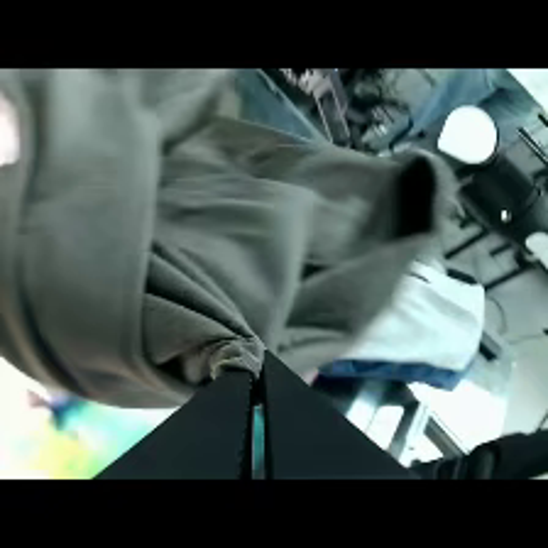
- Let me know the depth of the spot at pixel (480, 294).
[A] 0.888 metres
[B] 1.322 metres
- [A]
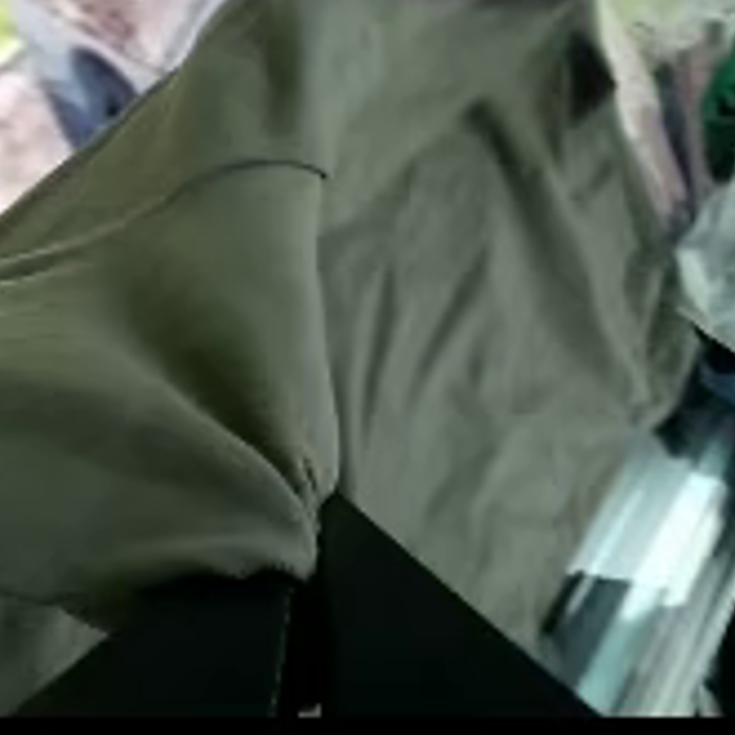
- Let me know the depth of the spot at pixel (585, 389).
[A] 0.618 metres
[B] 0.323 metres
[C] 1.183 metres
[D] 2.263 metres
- [A]
